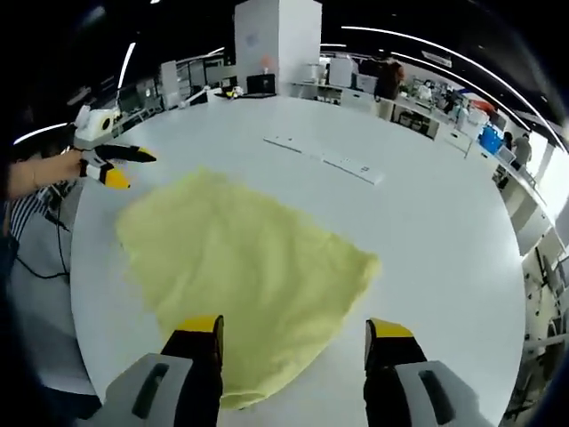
Q1. Camera-to-strip at (327, 159) range? [cm] Leave out the unit.
A1. 36.5

Q2. Depth estimate for pixel (380, 108), please. [cm] Leave out the unit.
A2. 171.3

Q3. From where this photo was taken, how far away is pixel (332, 222)? [cm] Leave out the unit.
A3. 24.7

Q4. In this picture, how far from the camera is pixel (148, 277)? [cm] Leave out the unit.
A4. 18.3

Q5. Range to pixel (262, 128)? [cm] Leave out the unit.
A5. 50.4

Q6. Say the depth of pixel (398, 277). [cm] Leave out the unit.
A6. 19.2

Q7. Pixel (255, 197) further away than pixel (426, 124)?
A7. no

Q8. distance between pixel (262, 128) and the strip at (327, 159)? [cm] Leave out the unit.
A8. 26.8

